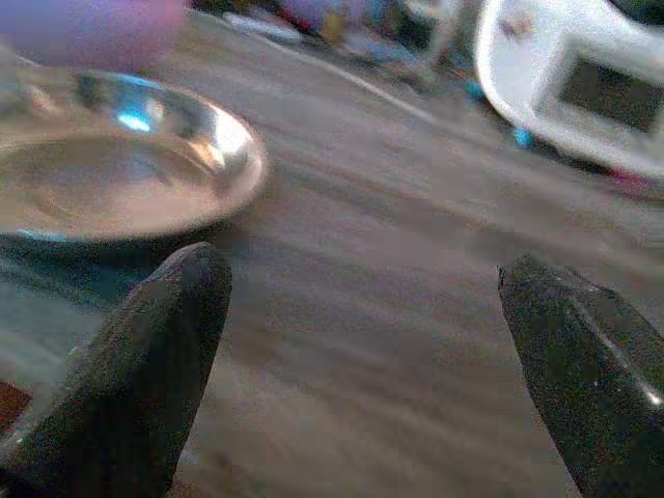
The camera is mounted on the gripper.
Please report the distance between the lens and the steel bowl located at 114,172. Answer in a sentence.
From the lens, the steel bowl located at 114,172 is about 195 mm away.
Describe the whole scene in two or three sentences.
Two dark gripper fingers reach in from the bottom corners over a greyish-brown surface with a streaky, wood-like look. A shiny, shallow metal dish sits at the left, with a blurry pinkish-purple object behind it. At the upper right is a white object with a dark rectangular panel, and assorted clutter lies along the top.
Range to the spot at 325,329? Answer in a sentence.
From where the picture was taken, the spot at 325,329 is about 150 mm away.
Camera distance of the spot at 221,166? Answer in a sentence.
The depth at the spot at 221,166 is 212 mm.
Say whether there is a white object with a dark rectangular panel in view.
Yes, there is.
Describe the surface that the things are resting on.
They are on a greyish-brown surface with a streaky, wood-like look.
